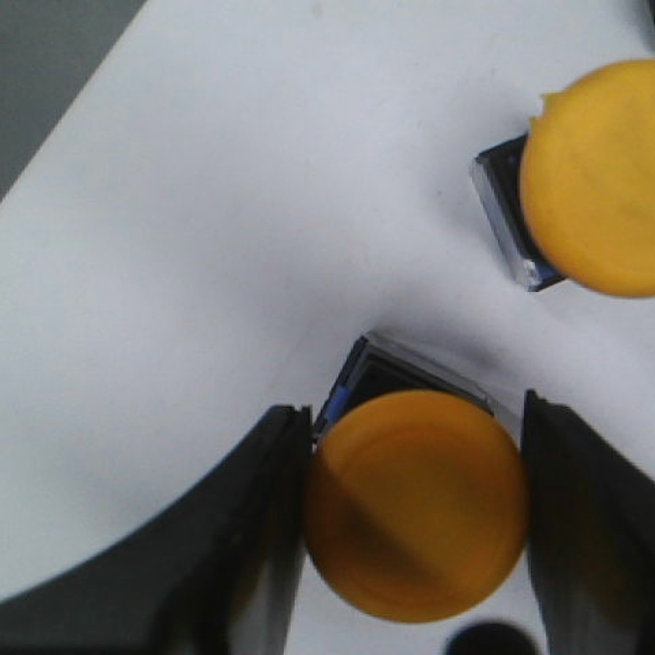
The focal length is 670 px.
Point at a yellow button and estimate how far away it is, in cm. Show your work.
Location: (639, 171)
Edges: (639, 60), (639, 295)
Size in pixels = 295 - 60 = 235 px
Real size ~ 3.8 cm
Distance from the camera = focal length * real size / size in pixels = 670 * 3.8 / 235 = 10.8 cm
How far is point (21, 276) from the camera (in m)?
0.179
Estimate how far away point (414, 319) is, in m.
0.184
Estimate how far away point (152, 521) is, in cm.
8.1
